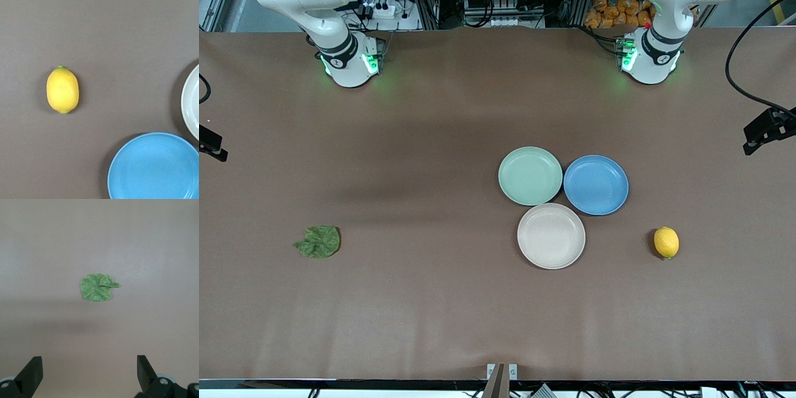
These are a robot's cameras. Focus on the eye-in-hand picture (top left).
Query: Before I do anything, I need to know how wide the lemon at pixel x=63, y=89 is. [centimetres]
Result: It's about 6.2 cm across.
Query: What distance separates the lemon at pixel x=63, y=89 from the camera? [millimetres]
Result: 546 mm from the camera.
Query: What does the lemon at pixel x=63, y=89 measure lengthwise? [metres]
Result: About 0.089 m.
